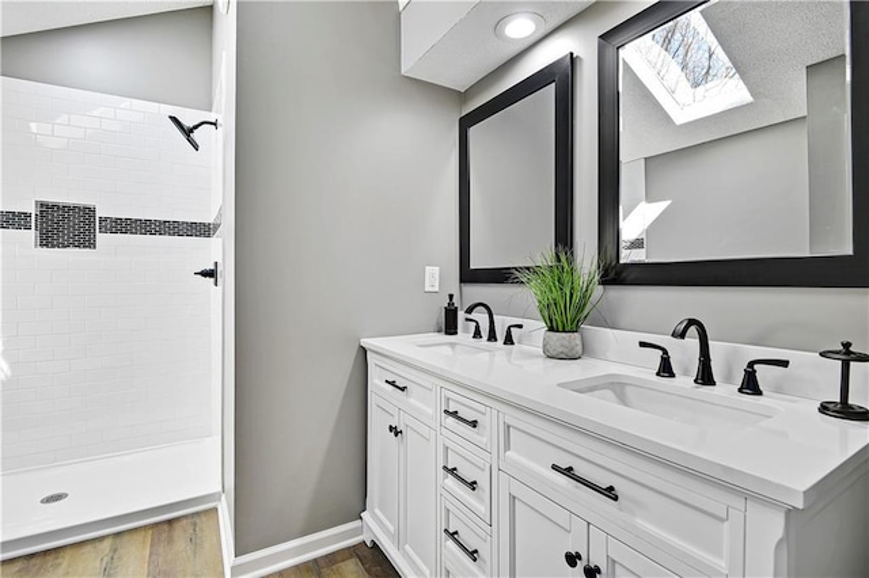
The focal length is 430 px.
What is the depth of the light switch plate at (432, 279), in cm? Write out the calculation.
Edges: (432, 266), (431, 292)
Physical span ≈ 13.2 cm
Span in the image = √((432 − 431)² + (292 − 266)²) = 26 px
Distance from the camera = focal length × physical span ÷ span in the image = 430 × 13.2 ÷ 26 = 218.3 cm
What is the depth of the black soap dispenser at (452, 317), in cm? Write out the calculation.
Edges: (451, 293), (450, 335)
Physical span ≈ 20.2 cm
Span in the image = √((451 − 450)² + (335 − 293)²) = 42 px
Distance from the camera = focal length × physical span ÷ span in the image = 430 × 20.2 ÷ 42 = 206.8 cm
